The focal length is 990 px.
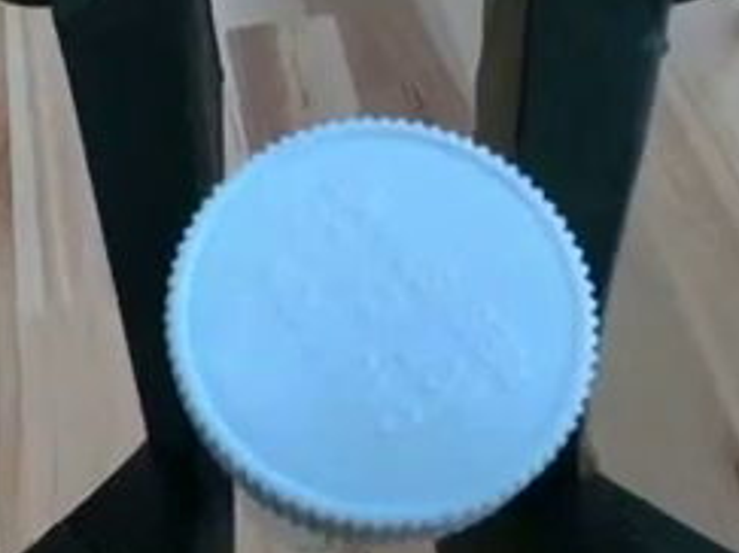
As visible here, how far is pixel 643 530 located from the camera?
76 millimetres

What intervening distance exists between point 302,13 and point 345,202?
1.144 ft

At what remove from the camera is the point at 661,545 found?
0.07 meters

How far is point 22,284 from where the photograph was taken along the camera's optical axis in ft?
1.08

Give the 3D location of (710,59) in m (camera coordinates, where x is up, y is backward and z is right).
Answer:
(0.083, -0.394, 0.128)

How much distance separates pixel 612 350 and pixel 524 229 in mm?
277

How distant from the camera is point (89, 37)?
3.56 inches

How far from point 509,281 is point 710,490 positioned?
0.27 metres

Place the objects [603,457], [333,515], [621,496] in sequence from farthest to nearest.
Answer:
[603,457] > [621,496] > [333,515]

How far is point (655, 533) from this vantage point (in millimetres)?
76

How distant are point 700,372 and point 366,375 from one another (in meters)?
0.29

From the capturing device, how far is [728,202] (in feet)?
1.19

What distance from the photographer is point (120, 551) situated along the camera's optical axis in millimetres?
68

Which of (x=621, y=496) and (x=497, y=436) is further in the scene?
(x=621, y=496)

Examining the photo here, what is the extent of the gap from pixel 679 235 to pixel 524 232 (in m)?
0.31

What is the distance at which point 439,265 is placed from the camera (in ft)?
0.21

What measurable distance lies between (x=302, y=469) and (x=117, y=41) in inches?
1.99

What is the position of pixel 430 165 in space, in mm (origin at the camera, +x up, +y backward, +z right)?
(7, -65, 4)

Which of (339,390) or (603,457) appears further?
(603,457)

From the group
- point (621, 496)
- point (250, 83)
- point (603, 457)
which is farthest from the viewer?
point (250, 83)

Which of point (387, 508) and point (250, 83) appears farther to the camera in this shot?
point (250, 83)

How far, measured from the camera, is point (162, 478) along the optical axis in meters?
0.08

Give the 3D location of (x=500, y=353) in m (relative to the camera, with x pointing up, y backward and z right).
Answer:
(-0.005, -0.062, 0.008)
